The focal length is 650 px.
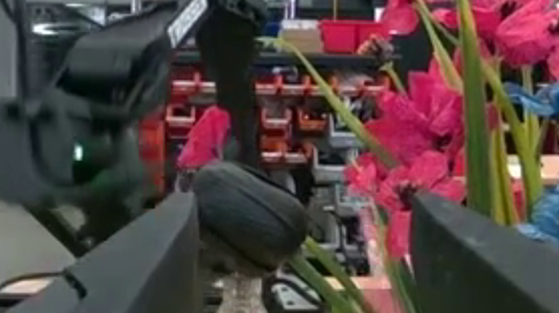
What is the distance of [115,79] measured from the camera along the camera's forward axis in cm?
45.0

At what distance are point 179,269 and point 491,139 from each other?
0.401 ft

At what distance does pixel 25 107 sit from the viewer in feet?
1.280

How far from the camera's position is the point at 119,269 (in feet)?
0.251

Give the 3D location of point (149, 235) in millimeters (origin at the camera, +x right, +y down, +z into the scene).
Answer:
(-17, 11, 87)

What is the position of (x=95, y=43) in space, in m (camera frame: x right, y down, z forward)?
(-0.139, -0.085, 0.479)

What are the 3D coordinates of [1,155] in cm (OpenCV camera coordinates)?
(-17.2, 0.0, 39.2)

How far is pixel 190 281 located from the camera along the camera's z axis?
0.097 m

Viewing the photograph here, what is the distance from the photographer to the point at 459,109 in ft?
0.652

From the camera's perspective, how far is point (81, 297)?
0.230 ft

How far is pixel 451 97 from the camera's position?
0.203 metres

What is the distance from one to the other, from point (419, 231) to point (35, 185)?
322mm

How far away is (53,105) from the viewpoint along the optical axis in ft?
1.329

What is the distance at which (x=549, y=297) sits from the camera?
0.234 feet
